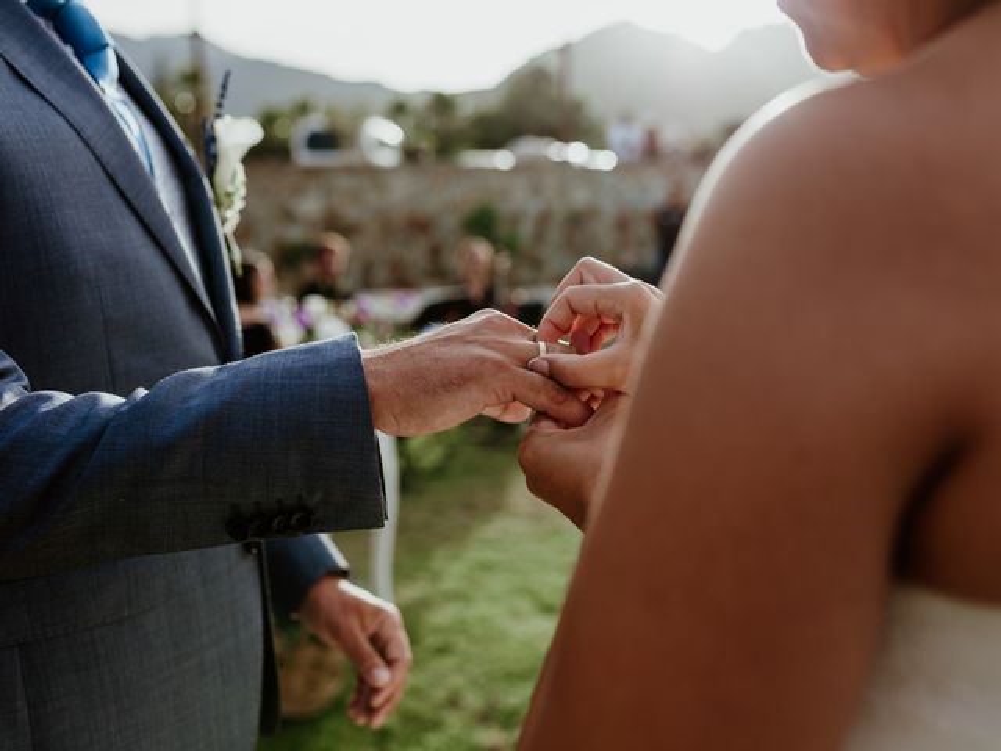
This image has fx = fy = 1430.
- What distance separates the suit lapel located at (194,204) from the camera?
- about 106.1 centimetres
